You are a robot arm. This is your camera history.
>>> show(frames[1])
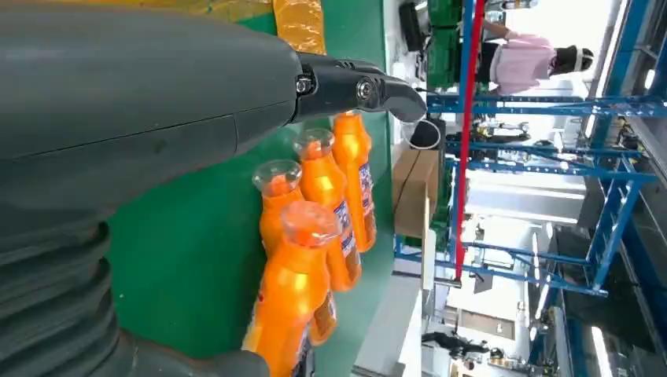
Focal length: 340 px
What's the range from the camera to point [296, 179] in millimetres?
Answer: Approximately 402 mm
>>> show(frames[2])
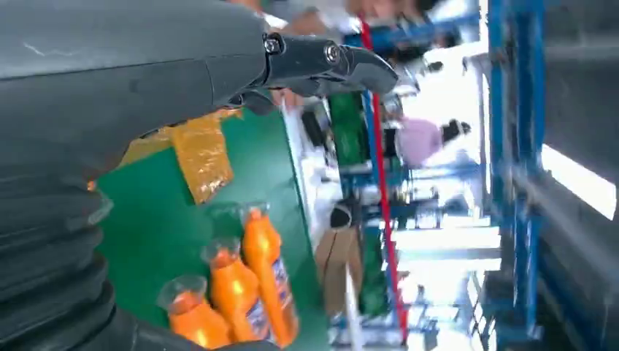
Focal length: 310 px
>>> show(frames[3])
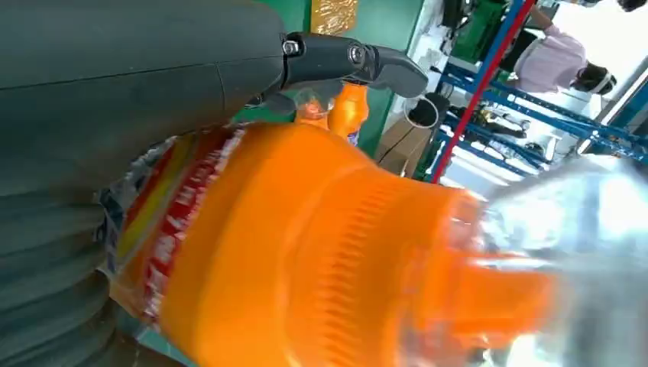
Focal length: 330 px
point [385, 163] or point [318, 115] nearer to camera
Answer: Point [318, 115]
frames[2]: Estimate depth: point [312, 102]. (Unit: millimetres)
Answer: Approximately 1033 mm
